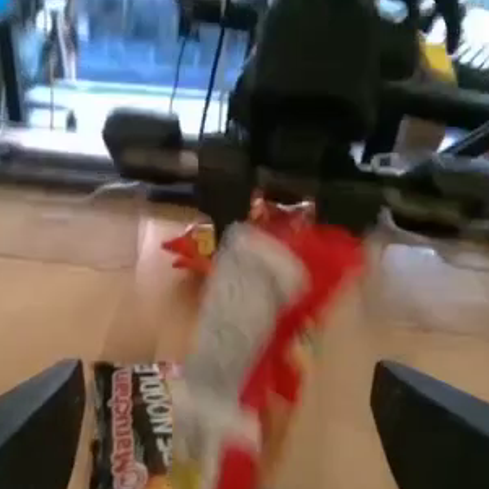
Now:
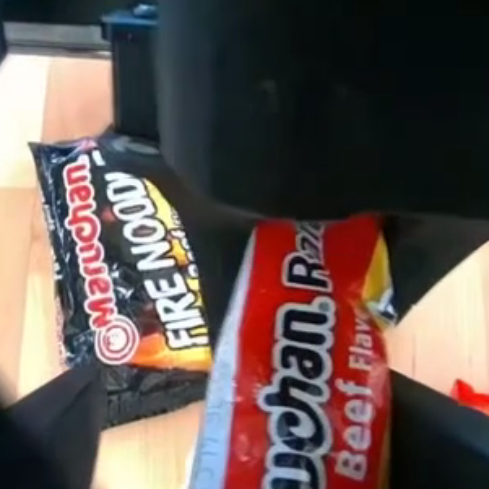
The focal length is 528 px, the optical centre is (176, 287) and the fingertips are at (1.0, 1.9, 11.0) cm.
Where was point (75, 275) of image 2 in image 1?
[108, 438]
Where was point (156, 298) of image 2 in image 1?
[163, 451]
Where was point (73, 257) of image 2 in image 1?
[109, 425]
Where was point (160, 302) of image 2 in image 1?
[165, 454]
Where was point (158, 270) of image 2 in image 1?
[166, 433]
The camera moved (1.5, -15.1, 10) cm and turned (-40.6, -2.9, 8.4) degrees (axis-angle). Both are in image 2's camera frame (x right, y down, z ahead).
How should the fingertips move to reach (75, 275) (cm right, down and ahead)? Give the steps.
In image 1: (108, 438)
Lens distortion: small
Without the rotation = (108, 438) rotated by (40.6, 2.9, -8.4) degrees = (128, 54)
Disparity in y = 54 - 275 = -221 px
Pixels from centre = 54 - 287 = -233 px
Depth = (focal length * move down - pixels from centre * move ahead) / disparity = (528 * (-15.1) - (-233) * 10) / (-221) = (-7972.8 - (-2330)) / (-221) = -5642.8 / (-221) = 25.5 cm
Right of the camera = (x - centre x) * depth / focal length = (75 - 176) * 25.5 / 528 = -4.9 cm
Down from the camera = (y - centre y) * depth / focal length = (275 - 287) * 25.5 / 528 = -0.6 cm
Offset = (right, down, depth) - fingertips = (-4.9, -0.6, 25.5) - (1.0, 1.9, 11.0) = (-5.9, -2.5, 14.5) cm
Would closing now pinch that exact spot? no
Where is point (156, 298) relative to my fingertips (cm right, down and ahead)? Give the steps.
In image 1: (163, 451)
Lens distortion: small
Without the rotation = (163, 451) rotated by (40.6, 2.9, -8.4) degrees = (187, 58)
Disparity in y = 58 - 298 = -240 px
Pixels from centre = 58 - 287 = -229 px
Depth = (focal length * move down - pixels from centre * move ahead) / disparity = (528 * (-15.1) - (-229) * 10) / (-240) = (-7972.8 - (-2290)) / (-240) = -5682.8 / (-240) = 23.7 cm
Right of the camera = (x - centre x) * depth / focal length = (156 - 176) * 23.7 / 528 = -0.9 cm
Down from the camera = (y - centre y) * depth / focal length = (298 - 287) * 23.7 / 528 = 0.5 cm
Offset = (right, down, depth) - fingertips = (-0.9, 0.5, 23.7) - (1.0, 1.9, 11.0) = (-1.9, -1.4, 12.7) cm
Would closing now pinch that exact spot? no
